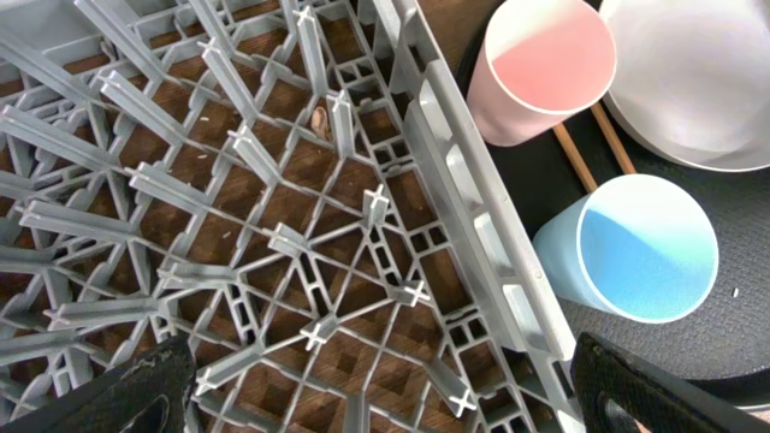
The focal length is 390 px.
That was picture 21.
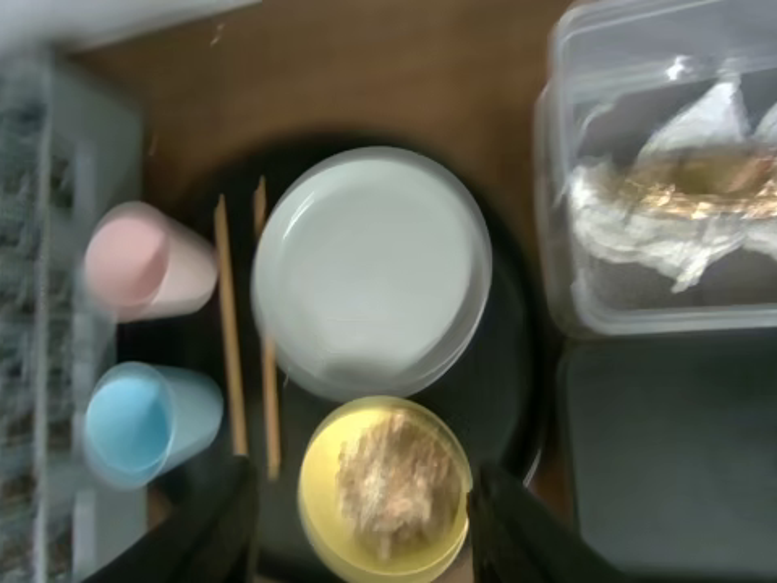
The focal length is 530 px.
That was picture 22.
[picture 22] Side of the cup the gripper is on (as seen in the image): right
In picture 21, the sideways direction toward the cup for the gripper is right.
